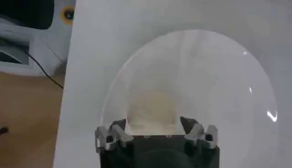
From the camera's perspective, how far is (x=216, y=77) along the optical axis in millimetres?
260

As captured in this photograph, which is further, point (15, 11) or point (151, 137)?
point (15, 11)

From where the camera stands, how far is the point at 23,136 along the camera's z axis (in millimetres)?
893

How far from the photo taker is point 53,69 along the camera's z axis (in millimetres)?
724

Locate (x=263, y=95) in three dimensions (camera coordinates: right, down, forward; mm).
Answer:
(211, 17, 266)

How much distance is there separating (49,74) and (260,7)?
83.0 cm

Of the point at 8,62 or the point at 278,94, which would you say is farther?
the point at 8,62

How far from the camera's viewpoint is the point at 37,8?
635 millimetres

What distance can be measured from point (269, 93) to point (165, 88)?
18.9 cm

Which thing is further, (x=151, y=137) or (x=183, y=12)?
(x=183, y=12)

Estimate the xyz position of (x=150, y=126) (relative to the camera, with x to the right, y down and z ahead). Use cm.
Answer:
(0.5, 6.6, 24.5)

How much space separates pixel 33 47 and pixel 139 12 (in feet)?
2.15

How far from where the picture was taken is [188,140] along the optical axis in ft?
0.42

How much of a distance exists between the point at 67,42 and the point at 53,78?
10.51 inches

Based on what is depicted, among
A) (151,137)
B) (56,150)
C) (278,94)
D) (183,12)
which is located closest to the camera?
(151,137)

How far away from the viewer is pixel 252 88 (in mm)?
266

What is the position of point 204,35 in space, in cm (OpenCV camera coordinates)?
(9.3, -8.1, 23.8)

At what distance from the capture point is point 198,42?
0.789 ft

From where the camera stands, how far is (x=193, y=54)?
0.25 meters

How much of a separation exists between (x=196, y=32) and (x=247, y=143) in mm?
222

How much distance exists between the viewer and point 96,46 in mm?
236

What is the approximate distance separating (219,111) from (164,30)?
17.4cm

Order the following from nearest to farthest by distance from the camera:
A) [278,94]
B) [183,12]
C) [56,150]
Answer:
[56,150], [183,12], [278,94]
